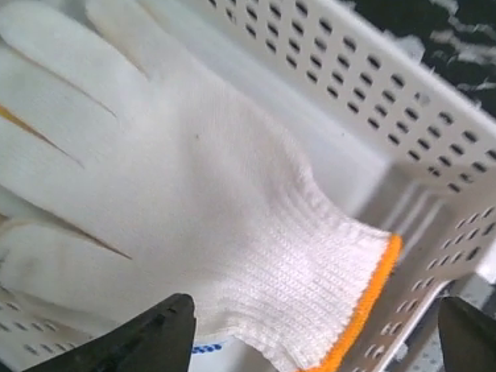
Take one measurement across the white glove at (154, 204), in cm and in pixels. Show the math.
Physical size ≈ 13.1 cm
Endpoints: (66, 306), (246, 99)
Apparent size = sqrt((246 - 66)^2 + (306 - 99)^2) = 274 px
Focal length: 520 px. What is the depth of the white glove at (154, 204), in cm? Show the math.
Depth = focal length * physical size / apparent size = 520 * 13.1 / 274 = 24.9 cm
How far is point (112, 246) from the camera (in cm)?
24.8
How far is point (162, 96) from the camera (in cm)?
25.8
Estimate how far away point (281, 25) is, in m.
0.278
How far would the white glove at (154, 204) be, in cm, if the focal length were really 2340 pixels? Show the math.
Depth = focal length * physical size / apparent size = 2340 * 13.1 / 274 = 111.9 cm
